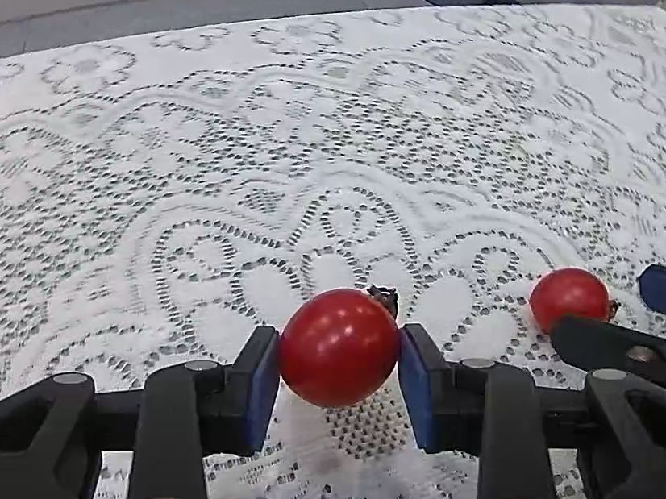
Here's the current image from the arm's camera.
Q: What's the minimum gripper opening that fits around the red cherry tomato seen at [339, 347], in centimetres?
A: 2.9 centimeters
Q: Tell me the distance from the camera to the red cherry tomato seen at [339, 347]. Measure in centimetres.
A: 14.6 centimeters
